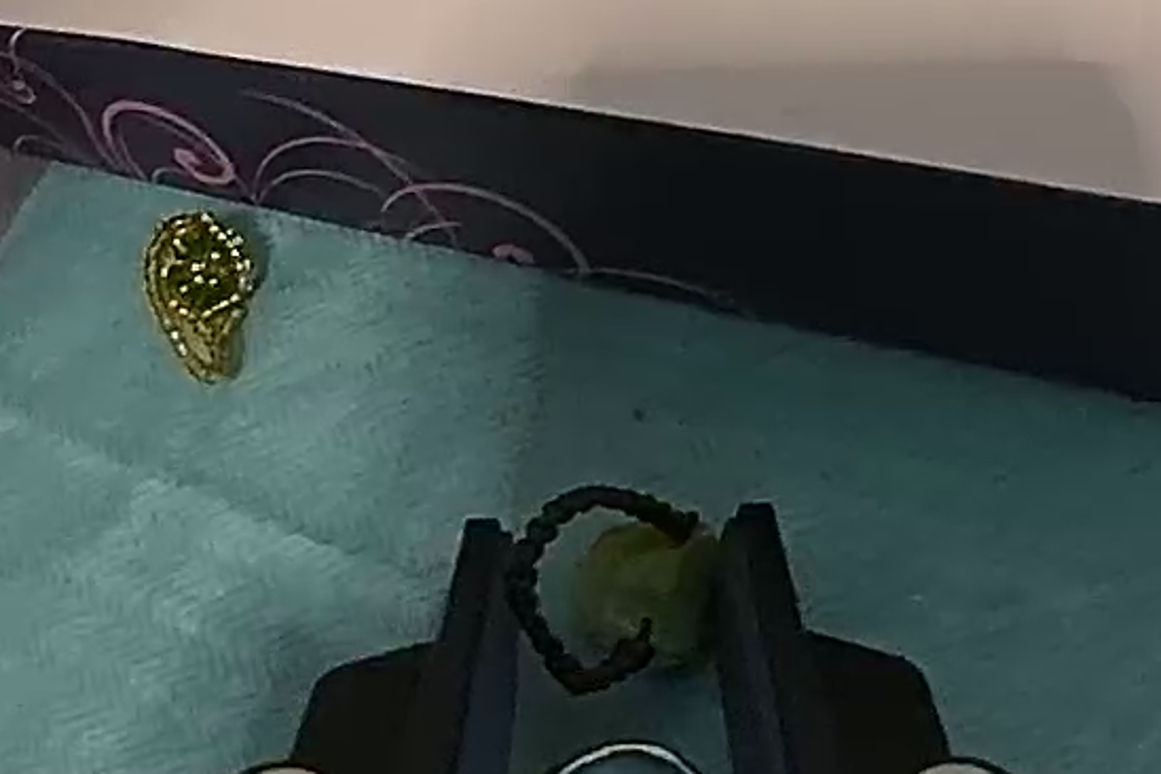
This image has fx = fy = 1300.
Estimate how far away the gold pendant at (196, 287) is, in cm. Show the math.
True size ≈ 1.9 cm
Opposite edges: (179, 358), (214, 216)
Size in the image = √((214 − 179)² + (358 − 216)²) = 146 px
Distance = focal length × true size ÷ size in the image = 1300 × 1.9 ÷ 146 = 16.9 cm
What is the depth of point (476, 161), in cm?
14.3
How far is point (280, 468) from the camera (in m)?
0.15
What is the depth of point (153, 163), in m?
0.17
